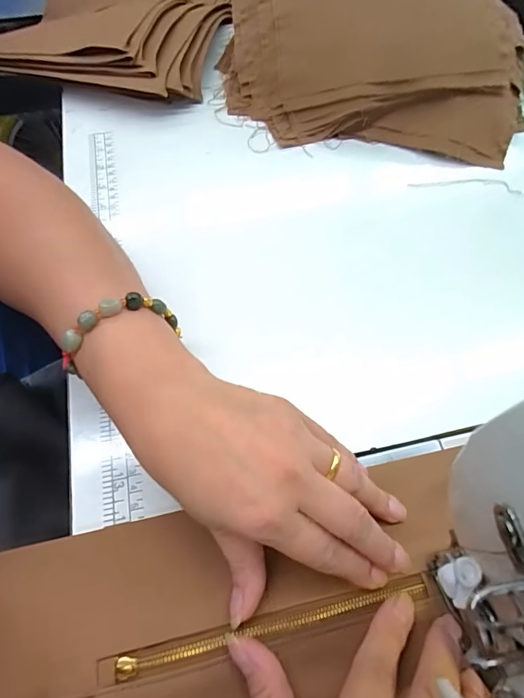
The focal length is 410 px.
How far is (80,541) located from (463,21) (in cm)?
51.3

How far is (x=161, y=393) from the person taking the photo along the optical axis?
0.707ft

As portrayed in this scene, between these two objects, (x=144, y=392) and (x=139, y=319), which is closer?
(x=144, y=392)

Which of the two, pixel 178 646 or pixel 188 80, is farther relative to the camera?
pixel 188 80

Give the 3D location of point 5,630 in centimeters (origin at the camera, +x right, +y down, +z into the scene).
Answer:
(-13.4, 14.6, 21.6)

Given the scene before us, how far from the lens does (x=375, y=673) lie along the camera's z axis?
184 millimetres

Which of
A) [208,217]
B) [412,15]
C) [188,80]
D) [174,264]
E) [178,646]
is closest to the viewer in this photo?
[178,646]

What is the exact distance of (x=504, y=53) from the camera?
0.376 m

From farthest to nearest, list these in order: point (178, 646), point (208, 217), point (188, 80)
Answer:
point (208, 217), point (188, 80), point (178, 646)

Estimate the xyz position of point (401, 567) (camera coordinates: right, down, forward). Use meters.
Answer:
(0.077, 0.120, 0.232)

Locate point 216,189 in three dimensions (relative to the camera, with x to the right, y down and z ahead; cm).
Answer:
(-5.0, -17.4, 44.7)

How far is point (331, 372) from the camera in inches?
23.39

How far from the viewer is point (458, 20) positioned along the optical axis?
0.371m

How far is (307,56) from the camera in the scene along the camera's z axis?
37.5 cm

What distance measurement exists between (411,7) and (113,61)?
279mm

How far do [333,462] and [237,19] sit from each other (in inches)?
18.03

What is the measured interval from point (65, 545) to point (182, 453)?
3.76 inches

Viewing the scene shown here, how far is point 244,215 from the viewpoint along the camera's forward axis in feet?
1.553

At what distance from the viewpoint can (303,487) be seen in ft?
0.658

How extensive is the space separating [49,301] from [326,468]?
7.25 inches

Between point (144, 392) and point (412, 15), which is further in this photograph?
point (412, 15)

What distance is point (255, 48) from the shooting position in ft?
1.331

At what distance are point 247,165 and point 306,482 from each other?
13.03 inches
